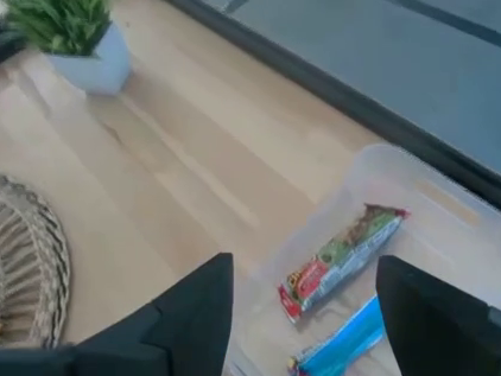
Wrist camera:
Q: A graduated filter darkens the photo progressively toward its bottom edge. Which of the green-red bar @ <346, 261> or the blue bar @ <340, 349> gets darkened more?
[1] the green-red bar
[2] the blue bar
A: 2
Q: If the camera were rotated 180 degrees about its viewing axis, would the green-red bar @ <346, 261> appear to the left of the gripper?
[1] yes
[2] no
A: 1
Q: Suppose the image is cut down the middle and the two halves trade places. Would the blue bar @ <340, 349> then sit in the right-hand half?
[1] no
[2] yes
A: 1
